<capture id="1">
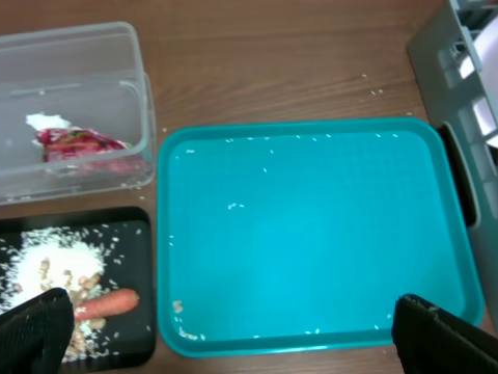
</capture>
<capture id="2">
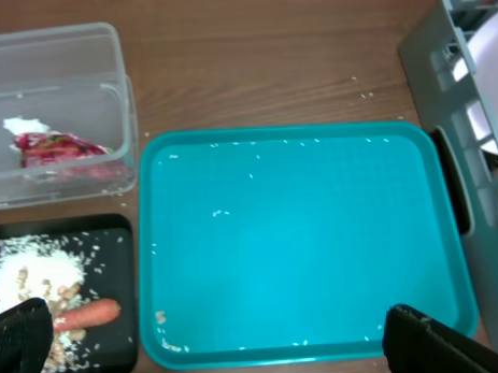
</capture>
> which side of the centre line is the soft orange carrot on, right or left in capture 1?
left
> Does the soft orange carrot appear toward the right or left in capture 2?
left
